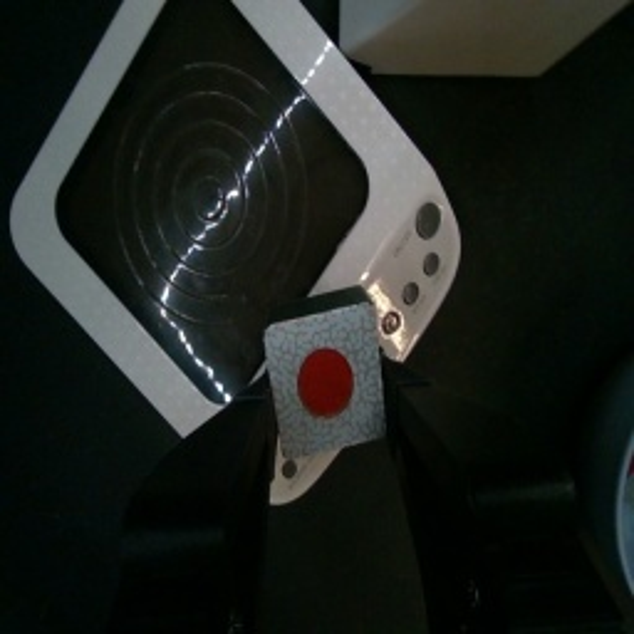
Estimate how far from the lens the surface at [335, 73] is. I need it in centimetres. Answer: approx. 15.1 centimetres
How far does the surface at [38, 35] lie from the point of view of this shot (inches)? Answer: approx. 6.0 inches
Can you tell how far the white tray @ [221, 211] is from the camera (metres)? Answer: approx. 0.162 metres
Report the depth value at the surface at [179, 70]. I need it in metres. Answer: approx. 0.155 metres
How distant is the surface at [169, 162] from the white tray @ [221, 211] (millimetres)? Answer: approx. 26 millimetres
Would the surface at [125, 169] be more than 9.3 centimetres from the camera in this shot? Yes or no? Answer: yes
